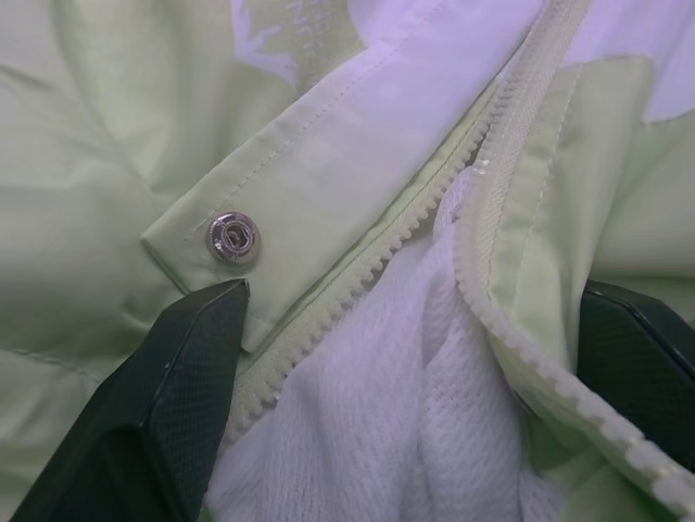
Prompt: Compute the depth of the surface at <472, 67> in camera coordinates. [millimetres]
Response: It's 119 mm away.

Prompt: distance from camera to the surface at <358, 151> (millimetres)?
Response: 110 mm.

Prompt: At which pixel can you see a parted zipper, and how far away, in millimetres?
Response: <478, 216>, 88 mm

